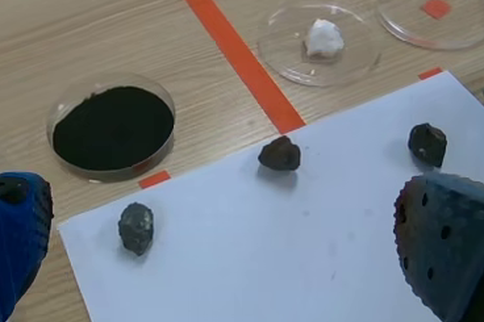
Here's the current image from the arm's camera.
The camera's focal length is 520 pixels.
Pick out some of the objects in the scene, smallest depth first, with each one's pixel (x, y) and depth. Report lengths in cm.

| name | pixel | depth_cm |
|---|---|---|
| dark rock | [136, 226] | 29.8 |
| dark rock | [428, 143] | 32.2 |
| dark rock | [280, 154] | 32.4 |
| black powder | [113, 128] | 35.9 |
| petri dish | [108, 126] | 36.1 |
| white cotton ball | [324, 40] | 38.2 |
| petri dish | [280, 46] | 40.0 |

